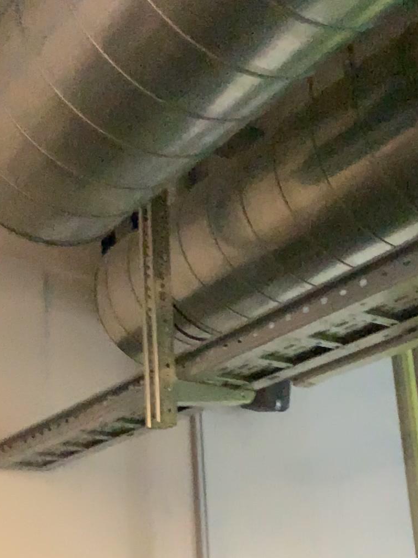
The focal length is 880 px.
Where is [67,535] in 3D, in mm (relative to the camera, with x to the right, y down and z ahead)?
(-446, 805, 2738)

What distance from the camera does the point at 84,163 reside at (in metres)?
1.42

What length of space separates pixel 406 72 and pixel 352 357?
56cm

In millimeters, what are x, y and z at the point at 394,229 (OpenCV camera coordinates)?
(351, -93, 1676)

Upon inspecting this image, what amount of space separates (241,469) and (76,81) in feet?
7.17

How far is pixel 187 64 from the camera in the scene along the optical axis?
3.93ft

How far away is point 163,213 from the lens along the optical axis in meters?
2.09

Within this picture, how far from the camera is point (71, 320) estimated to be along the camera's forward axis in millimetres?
2945

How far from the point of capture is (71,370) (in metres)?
2.88

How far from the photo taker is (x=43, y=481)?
2752mm

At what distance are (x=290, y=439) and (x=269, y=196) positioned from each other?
5.78 feet

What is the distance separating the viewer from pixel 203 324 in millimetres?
2153

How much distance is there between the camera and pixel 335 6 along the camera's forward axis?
42.3 inches

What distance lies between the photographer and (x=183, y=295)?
2035mm

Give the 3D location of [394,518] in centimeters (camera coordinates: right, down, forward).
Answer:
(78, 101, 361)
